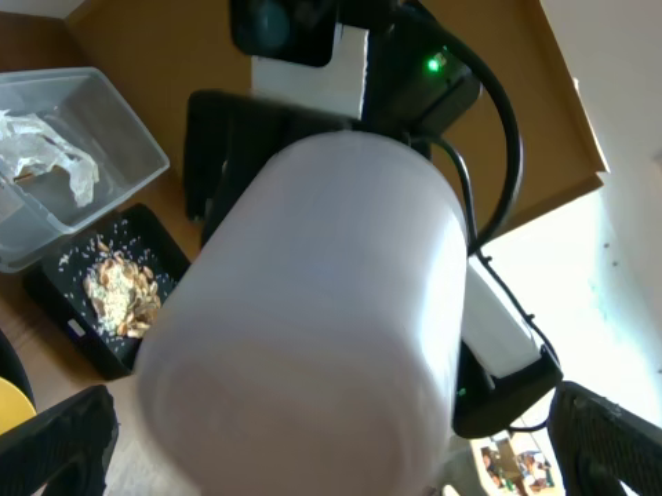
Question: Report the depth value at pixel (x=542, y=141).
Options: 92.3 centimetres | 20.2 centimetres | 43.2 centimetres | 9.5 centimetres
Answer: 92.3 centimetres

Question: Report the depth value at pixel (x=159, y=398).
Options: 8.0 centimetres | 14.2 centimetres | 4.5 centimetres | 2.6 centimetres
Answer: 8.0 centimetres

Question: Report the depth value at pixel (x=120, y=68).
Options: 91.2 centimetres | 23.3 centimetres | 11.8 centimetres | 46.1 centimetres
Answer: 91.2 centimetres

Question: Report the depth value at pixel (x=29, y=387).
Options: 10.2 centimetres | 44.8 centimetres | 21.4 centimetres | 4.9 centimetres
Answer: 44.8 centimetres

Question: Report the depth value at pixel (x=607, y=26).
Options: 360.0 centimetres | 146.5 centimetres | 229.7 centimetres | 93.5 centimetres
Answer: 229.7 centimetres

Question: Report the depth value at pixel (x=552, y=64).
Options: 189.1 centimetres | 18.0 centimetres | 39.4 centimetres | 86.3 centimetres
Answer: 86.3 centimetres

